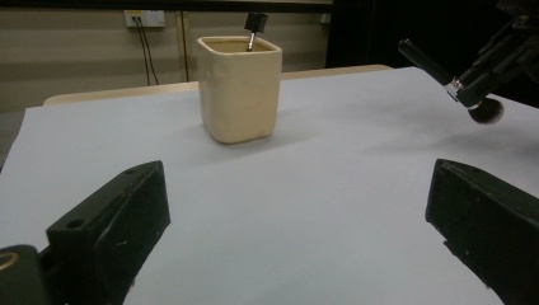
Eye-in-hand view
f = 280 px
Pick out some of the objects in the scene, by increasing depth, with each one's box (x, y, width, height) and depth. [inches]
- beige ceramic cup: [197, 37, 85, 107]; 11.5 in
- white power outlet: [125, 10, 40, 17]; 49.6 in
- white power outlet: [320, 14, 11, 11]; 68.5 in

